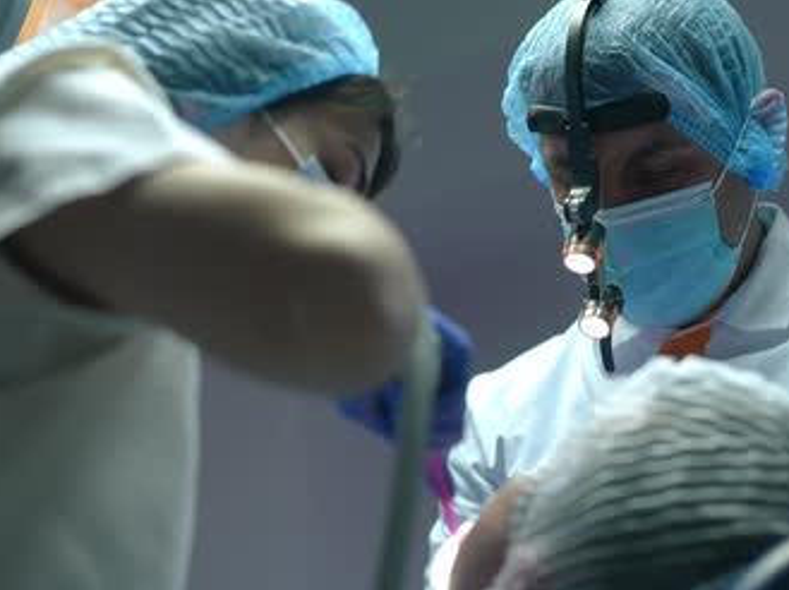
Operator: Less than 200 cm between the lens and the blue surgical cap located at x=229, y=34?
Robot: yep
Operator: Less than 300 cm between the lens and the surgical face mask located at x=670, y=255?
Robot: yep
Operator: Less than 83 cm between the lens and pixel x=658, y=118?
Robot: nope
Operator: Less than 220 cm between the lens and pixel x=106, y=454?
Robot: yep
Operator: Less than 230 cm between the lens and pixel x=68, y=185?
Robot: yep
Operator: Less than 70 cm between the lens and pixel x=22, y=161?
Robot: nope
